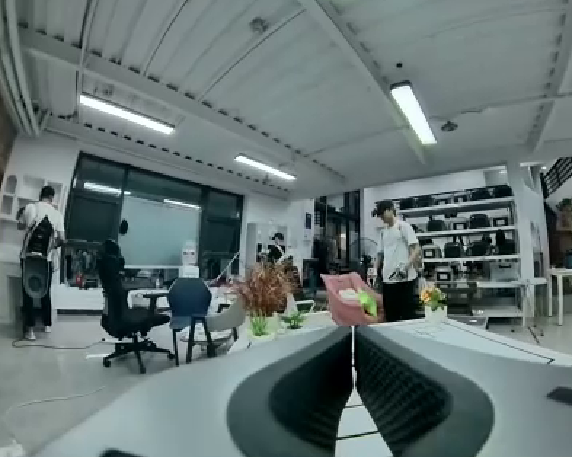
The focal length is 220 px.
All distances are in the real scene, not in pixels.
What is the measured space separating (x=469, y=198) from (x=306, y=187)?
318.8 centimetres

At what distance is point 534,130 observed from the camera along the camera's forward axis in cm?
167.5

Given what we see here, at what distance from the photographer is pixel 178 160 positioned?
13.208 ft

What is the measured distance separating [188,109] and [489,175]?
753.2cm

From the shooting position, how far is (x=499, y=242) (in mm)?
2078

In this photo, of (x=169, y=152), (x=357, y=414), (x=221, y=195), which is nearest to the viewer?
(x=357, y=414)

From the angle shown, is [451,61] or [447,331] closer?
[447,331]

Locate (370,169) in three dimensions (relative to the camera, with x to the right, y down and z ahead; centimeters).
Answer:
(162.6, -118.0, 400.5)

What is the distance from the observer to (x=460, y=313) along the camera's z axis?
2112mm

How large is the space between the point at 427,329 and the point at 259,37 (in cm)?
235.2

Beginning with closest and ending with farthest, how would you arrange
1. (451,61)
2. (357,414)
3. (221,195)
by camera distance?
(357,414) < (451,61) < (221,195)

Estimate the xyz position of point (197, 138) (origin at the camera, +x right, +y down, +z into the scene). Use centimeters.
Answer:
(-146.2, -139.3, 341.9)

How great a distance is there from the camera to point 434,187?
4.684 metres

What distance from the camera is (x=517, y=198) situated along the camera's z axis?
2.106 m

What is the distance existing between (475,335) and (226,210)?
15.610 feet

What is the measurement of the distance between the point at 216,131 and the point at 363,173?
2.776 meters

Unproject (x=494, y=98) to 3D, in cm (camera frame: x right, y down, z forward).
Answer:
(226.5, -153.4, 152.7)

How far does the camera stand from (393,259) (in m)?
2.007

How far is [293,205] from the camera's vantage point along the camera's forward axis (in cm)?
519.4

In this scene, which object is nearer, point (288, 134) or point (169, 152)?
point (288, 134)

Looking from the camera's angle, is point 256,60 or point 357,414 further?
point 256,60

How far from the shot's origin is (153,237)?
404.4 centimetres

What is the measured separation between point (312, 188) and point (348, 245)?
63.42 inches
